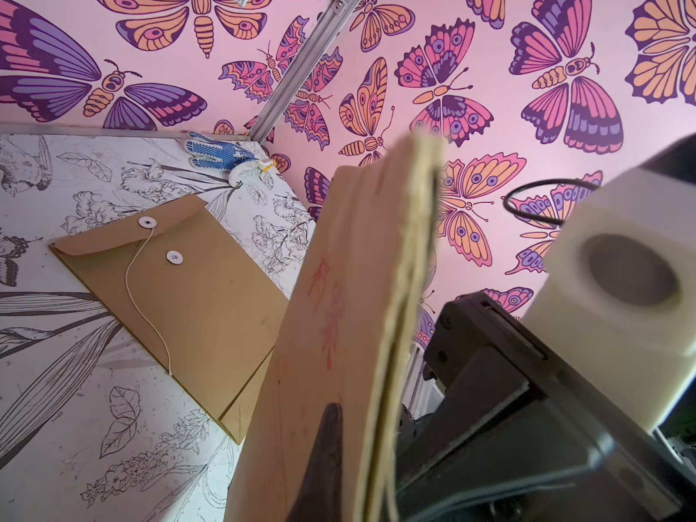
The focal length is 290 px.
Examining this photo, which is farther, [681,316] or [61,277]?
[61,277]

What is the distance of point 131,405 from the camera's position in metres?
0.34

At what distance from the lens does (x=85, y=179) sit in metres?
0.43

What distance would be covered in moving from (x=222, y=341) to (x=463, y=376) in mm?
414

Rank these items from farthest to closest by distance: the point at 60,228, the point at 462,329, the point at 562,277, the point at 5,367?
1. the point at 60,228
2. the point at 5,367
3. the point at 462,329
4. the point at 562,277

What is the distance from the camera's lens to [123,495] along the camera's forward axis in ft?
0.98

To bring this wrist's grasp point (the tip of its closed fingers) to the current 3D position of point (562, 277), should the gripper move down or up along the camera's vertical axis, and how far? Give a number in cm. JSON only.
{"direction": "up", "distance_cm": 4.4}

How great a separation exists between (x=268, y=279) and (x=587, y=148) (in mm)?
662

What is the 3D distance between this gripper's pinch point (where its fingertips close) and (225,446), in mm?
373

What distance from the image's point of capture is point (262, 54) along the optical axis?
2.093ft

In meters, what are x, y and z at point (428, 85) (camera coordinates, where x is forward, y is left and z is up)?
(0.643, -0.177, 0.362)

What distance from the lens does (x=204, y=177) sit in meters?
0.61

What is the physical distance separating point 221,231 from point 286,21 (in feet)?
1.45

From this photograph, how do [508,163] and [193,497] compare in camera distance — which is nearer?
[193,497]

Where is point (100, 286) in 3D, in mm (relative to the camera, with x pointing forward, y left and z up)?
(374, 319, -30)

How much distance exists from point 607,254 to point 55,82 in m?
0.64

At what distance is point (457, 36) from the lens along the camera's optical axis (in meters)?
0.60

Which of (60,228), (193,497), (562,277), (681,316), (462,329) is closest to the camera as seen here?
(681,316)

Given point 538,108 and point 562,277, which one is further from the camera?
point 538,108

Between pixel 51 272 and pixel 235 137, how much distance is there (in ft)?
1.79

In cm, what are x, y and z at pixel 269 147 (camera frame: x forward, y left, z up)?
(86.6, 23.5, 31.6)

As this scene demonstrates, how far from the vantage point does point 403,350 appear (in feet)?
0.27

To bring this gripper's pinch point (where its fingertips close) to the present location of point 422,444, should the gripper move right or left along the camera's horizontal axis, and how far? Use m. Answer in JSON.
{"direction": "right", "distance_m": 0.027}

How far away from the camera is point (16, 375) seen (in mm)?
286

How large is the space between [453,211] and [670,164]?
0.65 metres

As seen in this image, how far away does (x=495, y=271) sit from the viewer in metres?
0.70

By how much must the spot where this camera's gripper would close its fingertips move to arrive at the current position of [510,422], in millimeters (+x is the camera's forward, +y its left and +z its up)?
(9, -58, -4)
